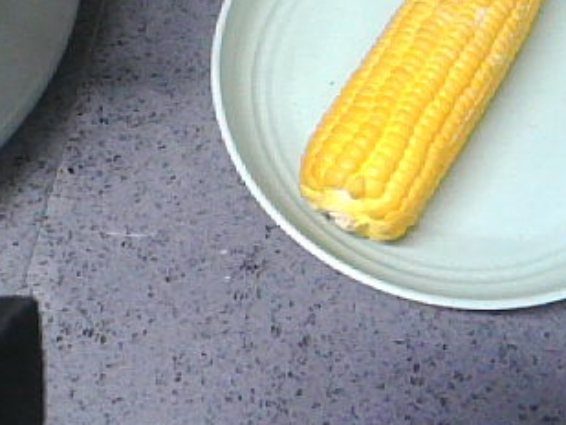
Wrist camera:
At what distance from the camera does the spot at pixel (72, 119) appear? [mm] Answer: 374 millimetres
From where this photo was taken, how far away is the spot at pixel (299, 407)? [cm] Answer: 32.8 centimetres
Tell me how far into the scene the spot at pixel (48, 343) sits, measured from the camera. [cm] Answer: 34.2 centimetres
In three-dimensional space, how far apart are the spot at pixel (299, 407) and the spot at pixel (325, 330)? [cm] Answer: 2.8 centimetres
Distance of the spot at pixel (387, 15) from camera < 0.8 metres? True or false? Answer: True
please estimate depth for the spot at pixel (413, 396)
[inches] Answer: 12.9 inches
